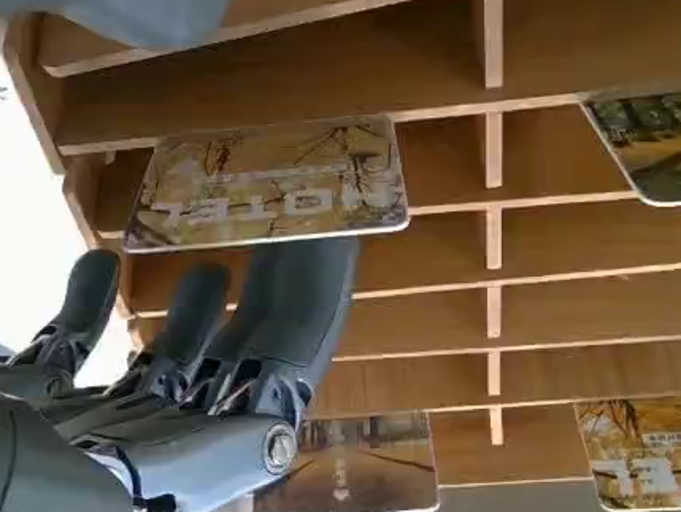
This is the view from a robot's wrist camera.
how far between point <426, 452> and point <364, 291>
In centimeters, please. Close to 5.7 cm.
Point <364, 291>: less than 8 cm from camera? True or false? False.
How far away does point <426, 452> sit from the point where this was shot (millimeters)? It's about 210 mm away.
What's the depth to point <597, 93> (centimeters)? Roughly 14.5 cm from the viewpoint.
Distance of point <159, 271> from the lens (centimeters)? I'd say 19.1 cm.
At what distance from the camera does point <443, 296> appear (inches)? It's about 8.1 in away.
